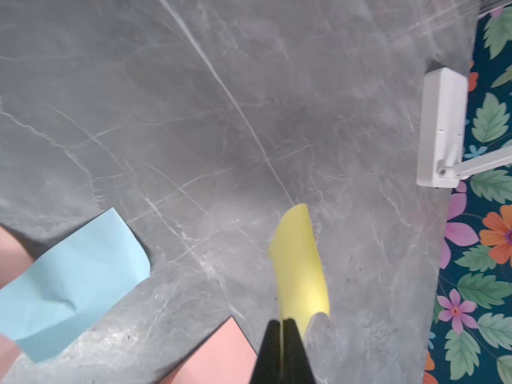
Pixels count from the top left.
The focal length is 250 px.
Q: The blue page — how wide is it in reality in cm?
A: The blue page measures 5.2 cm across.
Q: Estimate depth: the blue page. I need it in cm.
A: Looking through the camera, the blue page is about 14.5 cm away.
